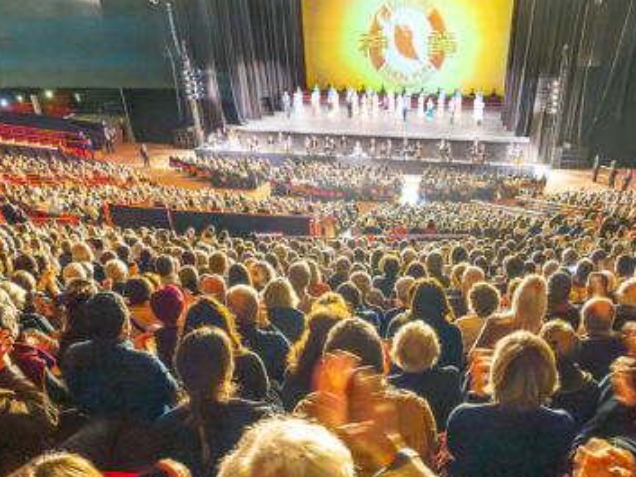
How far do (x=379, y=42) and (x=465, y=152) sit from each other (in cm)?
761

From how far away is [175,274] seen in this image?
4918 millimetres

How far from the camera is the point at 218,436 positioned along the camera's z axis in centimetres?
192

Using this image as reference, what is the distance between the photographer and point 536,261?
601cm

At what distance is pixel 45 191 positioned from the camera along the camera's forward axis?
556 inches

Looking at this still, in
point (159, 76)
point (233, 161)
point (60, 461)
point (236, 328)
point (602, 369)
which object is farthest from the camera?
point (159, 76)

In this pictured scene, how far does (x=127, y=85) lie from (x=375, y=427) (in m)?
23.7

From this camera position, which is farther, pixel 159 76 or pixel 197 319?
pixel 159 76

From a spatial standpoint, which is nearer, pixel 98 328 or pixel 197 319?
pixel 98 328

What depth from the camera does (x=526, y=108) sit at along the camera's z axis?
60.7 ft

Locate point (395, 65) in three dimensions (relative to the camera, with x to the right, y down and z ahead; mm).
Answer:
(3568, -7570, 23070)

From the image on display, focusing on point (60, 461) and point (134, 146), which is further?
point (134, 146)

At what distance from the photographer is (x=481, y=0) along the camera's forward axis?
2118 centimetres

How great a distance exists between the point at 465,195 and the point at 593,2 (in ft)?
22.3

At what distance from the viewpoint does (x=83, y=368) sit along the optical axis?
2.26m

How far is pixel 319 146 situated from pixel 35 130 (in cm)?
1074

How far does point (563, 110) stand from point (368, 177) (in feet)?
22.7

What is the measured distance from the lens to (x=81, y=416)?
7.76 feet

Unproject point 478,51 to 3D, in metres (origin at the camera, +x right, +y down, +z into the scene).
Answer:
(6.96, -7.97, 21.93)

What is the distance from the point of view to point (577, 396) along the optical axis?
2.24 m

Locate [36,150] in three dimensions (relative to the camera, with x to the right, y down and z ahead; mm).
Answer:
(-9891, -3132, 20555)

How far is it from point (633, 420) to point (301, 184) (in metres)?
15.1

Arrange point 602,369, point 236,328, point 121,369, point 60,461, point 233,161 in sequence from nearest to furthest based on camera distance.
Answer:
point 60,461
point 121,369
point 602,369
point 236,328
point 233,161
